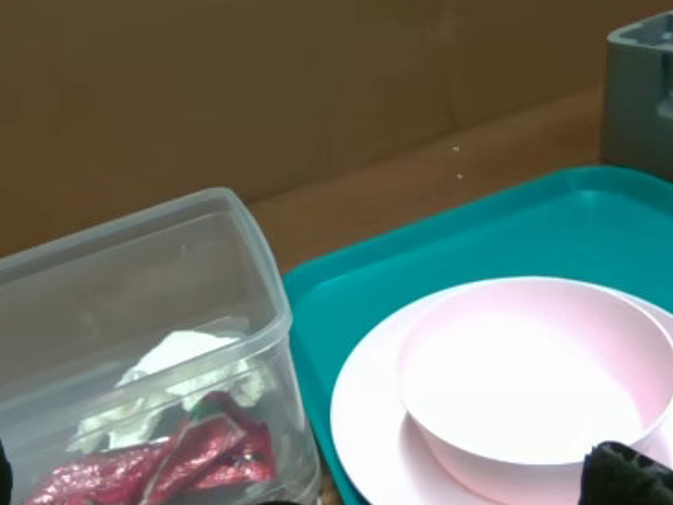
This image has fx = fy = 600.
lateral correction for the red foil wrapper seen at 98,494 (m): left: 0.10
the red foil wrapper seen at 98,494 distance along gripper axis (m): 0.14
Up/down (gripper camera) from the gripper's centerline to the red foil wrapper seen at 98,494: down
